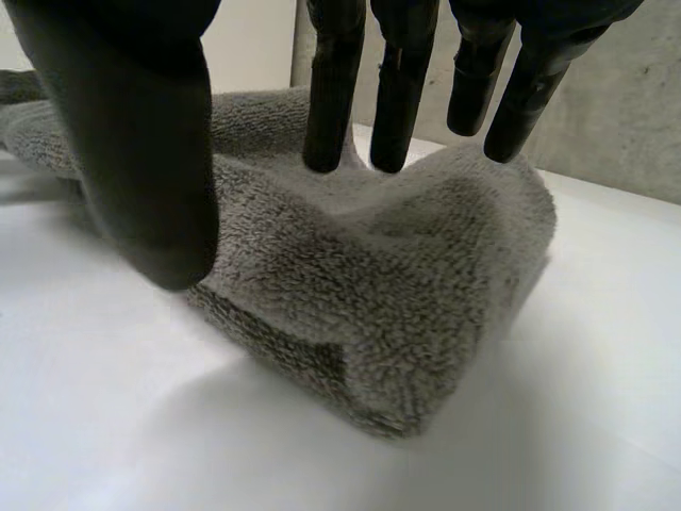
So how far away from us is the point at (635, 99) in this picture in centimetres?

Roughly 54.7 cm

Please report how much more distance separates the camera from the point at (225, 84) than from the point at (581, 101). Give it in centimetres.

Roughly 24.5 cm

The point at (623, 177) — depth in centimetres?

Roughly 57.6 cm

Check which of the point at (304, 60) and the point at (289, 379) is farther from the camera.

The point at (304, 60)

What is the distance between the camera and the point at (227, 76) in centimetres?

Roughly 83.2 cm

